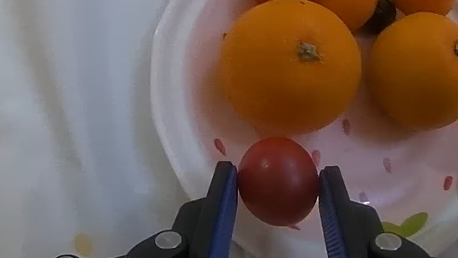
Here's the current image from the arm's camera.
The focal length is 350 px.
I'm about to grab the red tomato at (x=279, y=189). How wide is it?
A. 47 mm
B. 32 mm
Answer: B
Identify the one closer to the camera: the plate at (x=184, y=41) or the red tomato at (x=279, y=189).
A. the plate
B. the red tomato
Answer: B
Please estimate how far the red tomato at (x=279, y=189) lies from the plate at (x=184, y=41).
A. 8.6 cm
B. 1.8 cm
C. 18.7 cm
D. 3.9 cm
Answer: A
